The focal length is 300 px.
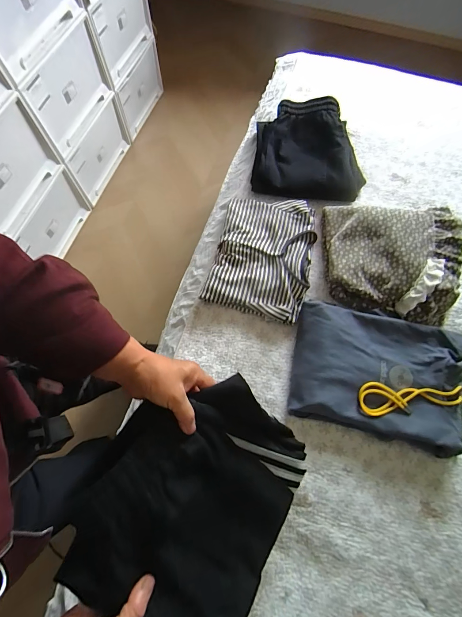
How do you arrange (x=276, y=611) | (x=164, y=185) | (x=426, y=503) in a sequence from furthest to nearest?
(x=164, y=185)
(x=426, y=503)
(x=276, y=611)

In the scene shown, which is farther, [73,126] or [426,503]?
[73,126]

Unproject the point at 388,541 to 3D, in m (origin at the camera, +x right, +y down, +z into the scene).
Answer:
(0.270, 0.397, 0.543)

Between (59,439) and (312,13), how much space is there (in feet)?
9.47

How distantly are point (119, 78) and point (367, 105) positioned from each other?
42.82 inches

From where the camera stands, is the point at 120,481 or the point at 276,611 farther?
the point at 276,611

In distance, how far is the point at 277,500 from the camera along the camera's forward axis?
1.499ft

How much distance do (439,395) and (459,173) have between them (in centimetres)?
64.1

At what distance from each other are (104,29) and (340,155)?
111.5 centimetres

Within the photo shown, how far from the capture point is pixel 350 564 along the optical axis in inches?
20.78

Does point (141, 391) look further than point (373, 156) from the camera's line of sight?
No

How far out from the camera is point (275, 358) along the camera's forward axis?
624 millimetres

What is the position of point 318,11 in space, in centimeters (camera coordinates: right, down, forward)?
(61.2, -208.9, 196.0)

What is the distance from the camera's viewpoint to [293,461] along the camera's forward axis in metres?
0.46

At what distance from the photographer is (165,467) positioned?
0.36m

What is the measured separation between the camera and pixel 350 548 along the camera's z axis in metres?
0.53

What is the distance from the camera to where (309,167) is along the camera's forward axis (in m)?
0.75

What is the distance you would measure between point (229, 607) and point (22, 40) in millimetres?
1377

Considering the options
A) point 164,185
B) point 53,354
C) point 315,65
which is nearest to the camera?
point 53,354

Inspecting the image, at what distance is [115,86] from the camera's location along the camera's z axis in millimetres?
1273

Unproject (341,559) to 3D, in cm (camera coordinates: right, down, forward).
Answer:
(18.4, 41.6, 52.9)

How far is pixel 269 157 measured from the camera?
0.74 metres

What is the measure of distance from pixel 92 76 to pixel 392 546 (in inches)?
65.86
